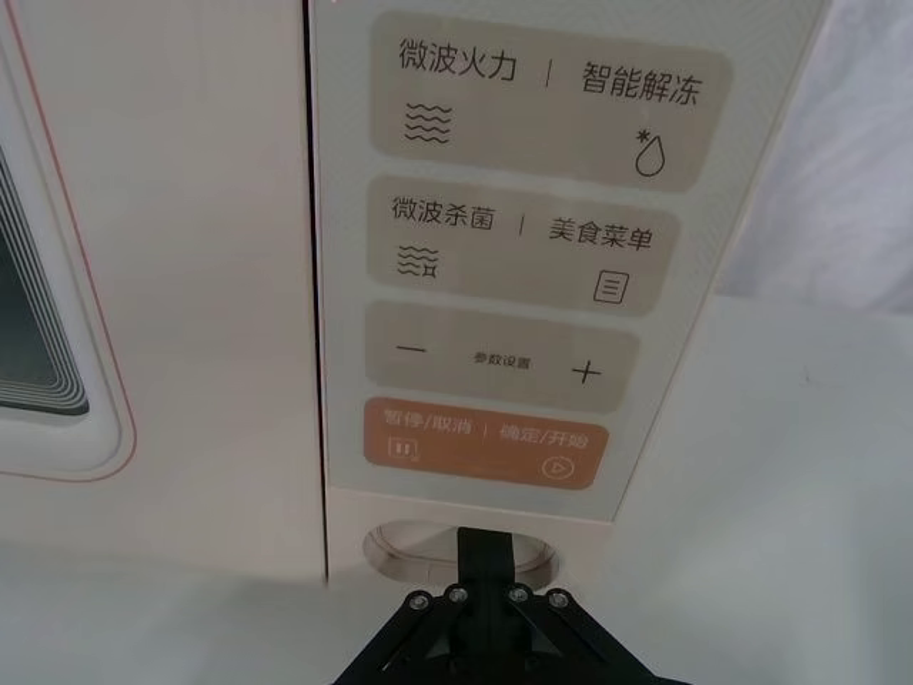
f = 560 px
[request] I'd like the real length of the orange key at <485, 445>, please.
Options: 0.04 m | 0.06 m
[reply] 0.06 m
[request] From the orange key at <485, 445>, how far is the button at <428, 545>?
Options: 0.05 m | 0.03 m | 0.07 m
[reply] 0.05 m
